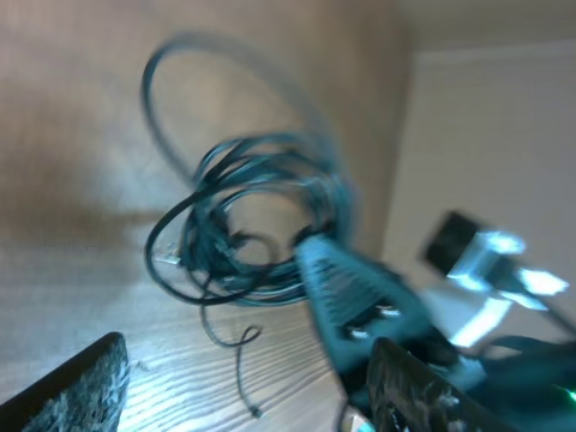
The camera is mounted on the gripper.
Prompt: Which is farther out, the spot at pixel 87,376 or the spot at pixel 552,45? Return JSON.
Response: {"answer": "spot at pixel 552,45"}

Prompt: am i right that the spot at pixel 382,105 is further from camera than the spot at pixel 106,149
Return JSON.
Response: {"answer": true}

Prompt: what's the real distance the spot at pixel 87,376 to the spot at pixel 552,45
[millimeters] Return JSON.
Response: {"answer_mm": 904}

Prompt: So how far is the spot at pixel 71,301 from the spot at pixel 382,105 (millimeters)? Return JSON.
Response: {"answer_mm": 605}

